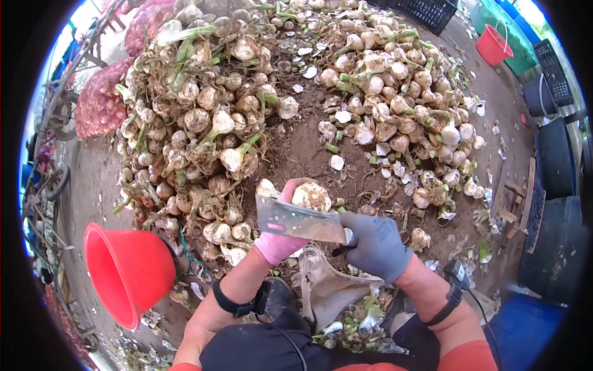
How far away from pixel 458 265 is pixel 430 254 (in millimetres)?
277

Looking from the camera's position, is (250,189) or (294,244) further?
(250,189)

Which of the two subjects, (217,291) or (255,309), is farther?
(255,309)

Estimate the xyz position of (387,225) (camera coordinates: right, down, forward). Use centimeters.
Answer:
(11.5, 6.0, 25.0)

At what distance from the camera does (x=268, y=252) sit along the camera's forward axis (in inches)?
9.49

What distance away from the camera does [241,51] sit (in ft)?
1.140

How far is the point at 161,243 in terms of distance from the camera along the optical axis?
44.3 cm

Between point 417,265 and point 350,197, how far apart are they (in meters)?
0.278

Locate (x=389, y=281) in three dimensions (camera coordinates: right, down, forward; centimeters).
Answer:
(11.4, 13.7, 22.1)

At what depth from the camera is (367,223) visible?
0.244 meters

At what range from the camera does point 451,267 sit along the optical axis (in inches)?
9.28

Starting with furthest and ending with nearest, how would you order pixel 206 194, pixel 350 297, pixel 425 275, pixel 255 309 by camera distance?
1. pixel 350 297
2. pixel 206 194
3. pixel 255 309
4. pixel 425 275

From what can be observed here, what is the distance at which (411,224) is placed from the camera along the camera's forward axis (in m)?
0.475

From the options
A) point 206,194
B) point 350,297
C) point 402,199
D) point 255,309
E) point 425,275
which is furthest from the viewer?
point 402,199

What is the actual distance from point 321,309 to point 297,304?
0.066 metres

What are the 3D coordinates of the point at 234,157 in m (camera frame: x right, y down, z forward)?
(-0.156, -0.054, 0.387)

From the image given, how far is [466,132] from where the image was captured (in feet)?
1.353

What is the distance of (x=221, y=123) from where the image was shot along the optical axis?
0.349m

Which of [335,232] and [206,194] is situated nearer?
[335,232]

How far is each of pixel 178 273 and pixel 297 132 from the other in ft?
1.948

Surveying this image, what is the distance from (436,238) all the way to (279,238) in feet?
1.678

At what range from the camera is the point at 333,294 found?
0.441 m

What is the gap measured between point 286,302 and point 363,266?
0.977 ft
